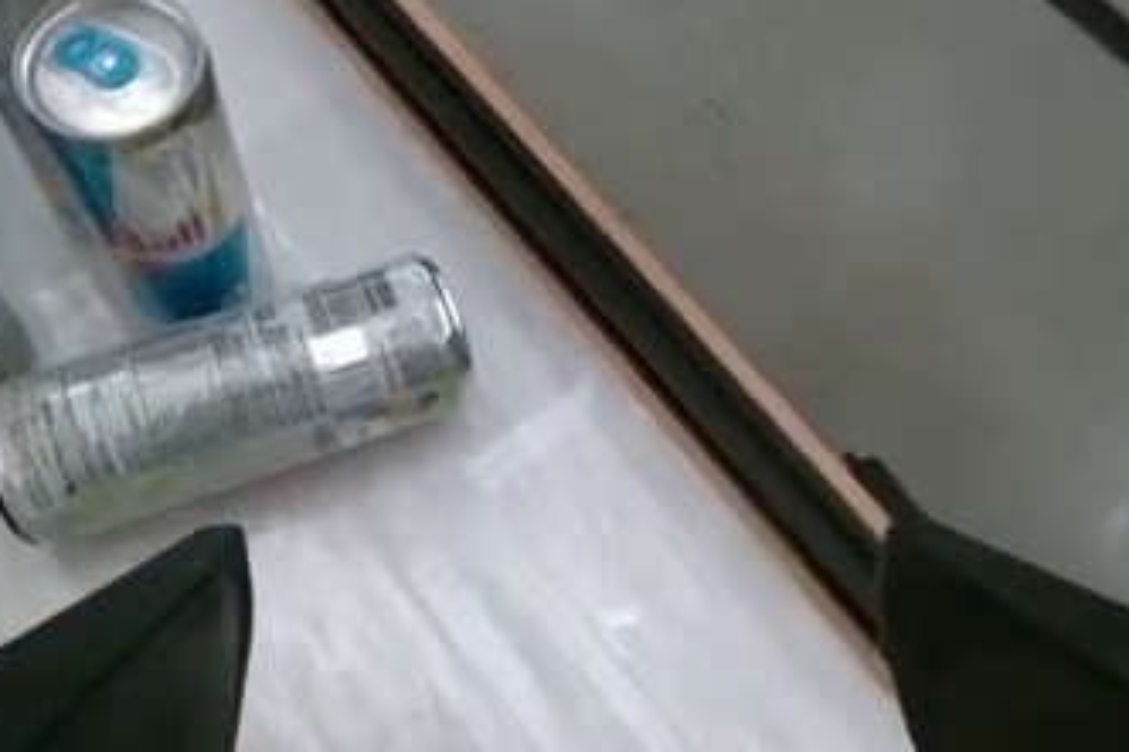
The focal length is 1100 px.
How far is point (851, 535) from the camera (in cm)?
37.8
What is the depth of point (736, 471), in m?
0.40
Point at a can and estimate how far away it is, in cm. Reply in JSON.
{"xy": [113, 76], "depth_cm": 29.6}
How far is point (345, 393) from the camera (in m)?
0.35
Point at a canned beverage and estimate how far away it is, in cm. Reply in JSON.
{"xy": [120, 433], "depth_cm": 34.1}
